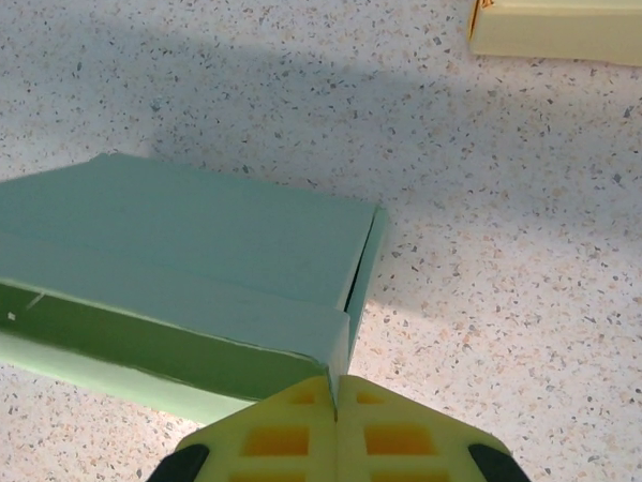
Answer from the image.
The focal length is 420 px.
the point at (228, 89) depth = 9.7 inches
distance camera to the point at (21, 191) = 6.0 inches
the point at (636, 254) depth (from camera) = 7.5 inches
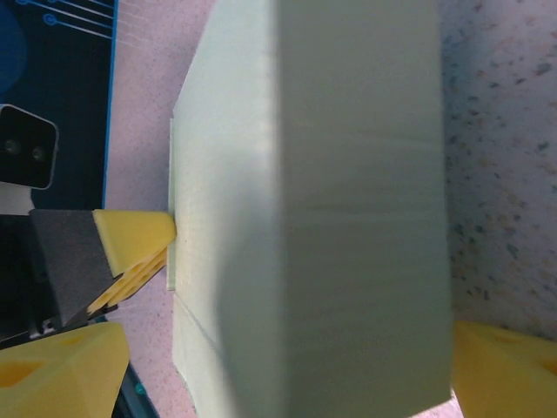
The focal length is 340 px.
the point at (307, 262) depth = 2.4 inches
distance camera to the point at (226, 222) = 3.4 inches
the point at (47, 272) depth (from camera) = 6.5 inches
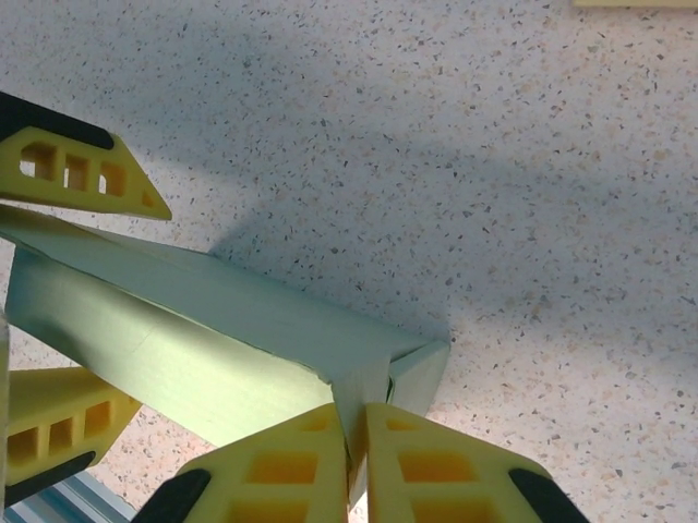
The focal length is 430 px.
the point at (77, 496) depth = 10.7 inches
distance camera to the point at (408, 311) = 8.4 inches
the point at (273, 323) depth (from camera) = 4.2 inches
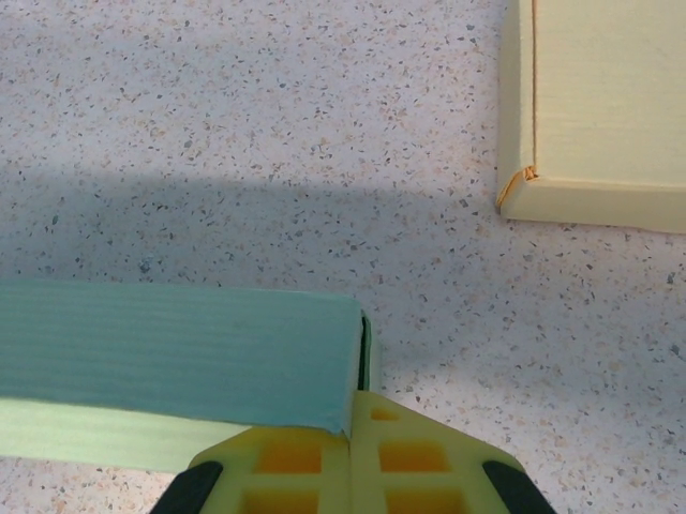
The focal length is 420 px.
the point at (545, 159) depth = 6.5 inches
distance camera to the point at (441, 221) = 8.2 inches
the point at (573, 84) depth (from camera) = 6.8 inches
